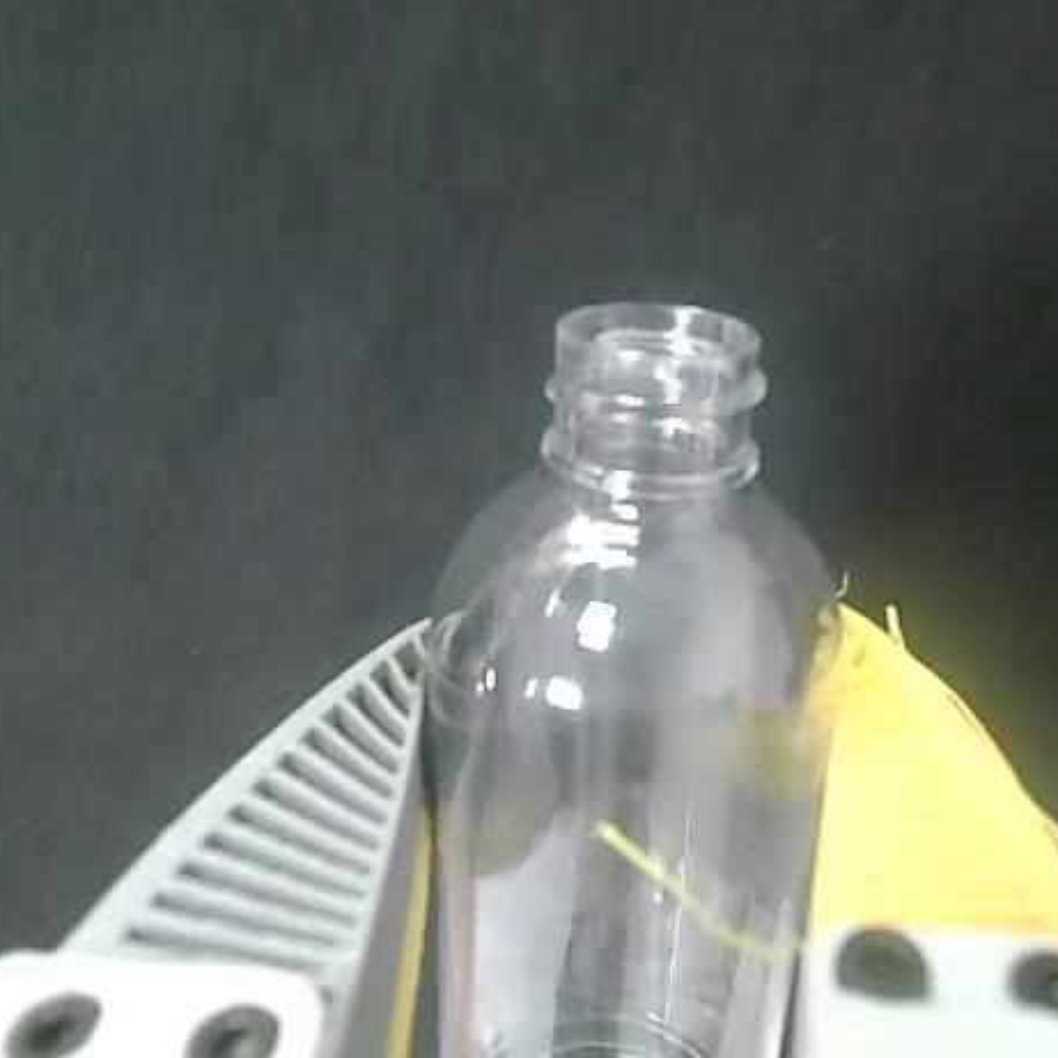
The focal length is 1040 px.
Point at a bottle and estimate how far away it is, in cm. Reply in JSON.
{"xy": [632, 643], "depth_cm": 10.1}
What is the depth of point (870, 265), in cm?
19.0
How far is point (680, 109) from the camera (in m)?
0.192
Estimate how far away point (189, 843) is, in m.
0.088
